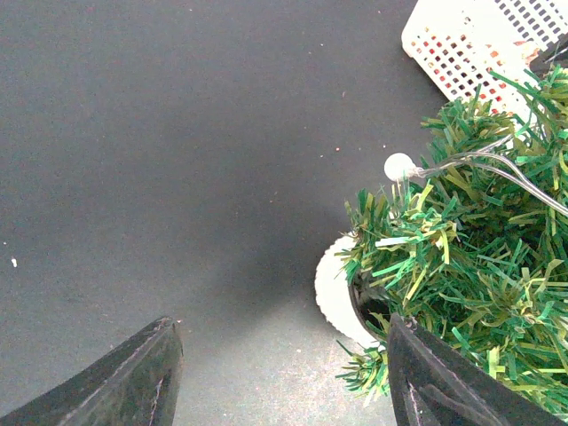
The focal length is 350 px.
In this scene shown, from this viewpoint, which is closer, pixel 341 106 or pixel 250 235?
pixel 250 235

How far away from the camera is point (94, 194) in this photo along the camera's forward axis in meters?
0.26

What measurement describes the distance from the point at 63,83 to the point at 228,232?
172 mm

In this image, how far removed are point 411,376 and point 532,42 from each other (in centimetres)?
58.5

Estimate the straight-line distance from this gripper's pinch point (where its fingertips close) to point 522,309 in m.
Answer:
0.07

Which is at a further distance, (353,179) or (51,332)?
(353,179)

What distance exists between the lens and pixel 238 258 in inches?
11.15

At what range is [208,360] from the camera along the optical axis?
0.26 meters

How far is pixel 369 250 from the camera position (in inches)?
5.26

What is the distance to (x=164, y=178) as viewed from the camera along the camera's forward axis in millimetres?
277

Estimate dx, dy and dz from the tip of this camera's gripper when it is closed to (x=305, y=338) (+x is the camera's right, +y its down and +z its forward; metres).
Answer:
(0.016, 0.069, 0.192)

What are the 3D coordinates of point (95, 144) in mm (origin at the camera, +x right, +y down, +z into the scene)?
(-145, -54, 265)

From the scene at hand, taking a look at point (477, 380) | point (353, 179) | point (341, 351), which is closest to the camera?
point (477, 380)

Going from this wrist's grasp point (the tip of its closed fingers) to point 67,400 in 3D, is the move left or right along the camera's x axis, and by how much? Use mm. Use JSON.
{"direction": "left", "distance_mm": 34}

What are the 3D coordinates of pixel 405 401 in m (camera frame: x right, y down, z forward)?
(0.029, 0.044, 0.082)

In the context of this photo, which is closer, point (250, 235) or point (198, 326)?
point (198, 326)

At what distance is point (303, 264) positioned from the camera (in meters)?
0.30

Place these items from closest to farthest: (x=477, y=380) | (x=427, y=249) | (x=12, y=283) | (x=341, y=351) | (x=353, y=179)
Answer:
(x=477, y=380), (x=427, y=249), (x=12, y=283), (x=341, y=351), (x=353, y=179)

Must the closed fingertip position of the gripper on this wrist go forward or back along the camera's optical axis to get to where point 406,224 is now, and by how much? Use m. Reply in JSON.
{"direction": "forward", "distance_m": 0.019}

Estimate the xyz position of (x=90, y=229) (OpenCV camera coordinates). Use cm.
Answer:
(-14.0, 1.0, 25.0)

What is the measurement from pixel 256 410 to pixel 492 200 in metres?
0.22

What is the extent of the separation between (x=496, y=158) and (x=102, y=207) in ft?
0.82

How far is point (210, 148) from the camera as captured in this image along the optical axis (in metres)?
0.30

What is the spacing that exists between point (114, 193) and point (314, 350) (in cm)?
20.0

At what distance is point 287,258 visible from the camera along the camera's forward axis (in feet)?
0.98

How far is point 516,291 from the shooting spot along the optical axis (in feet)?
0.34

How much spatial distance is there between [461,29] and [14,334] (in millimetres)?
451
